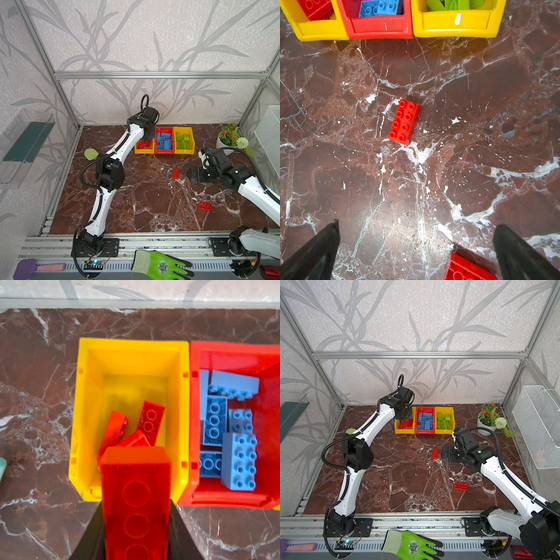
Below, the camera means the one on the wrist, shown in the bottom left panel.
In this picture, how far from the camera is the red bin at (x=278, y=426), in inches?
7.4

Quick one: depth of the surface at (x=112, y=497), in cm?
6.4

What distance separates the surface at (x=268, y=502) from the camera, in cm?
19.1

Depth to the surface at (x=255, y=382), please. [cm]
21.4

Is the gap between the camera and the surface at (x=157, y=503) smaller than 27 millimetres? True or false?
False

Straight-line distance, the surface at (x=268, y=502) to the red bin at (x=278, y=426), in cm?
8.7

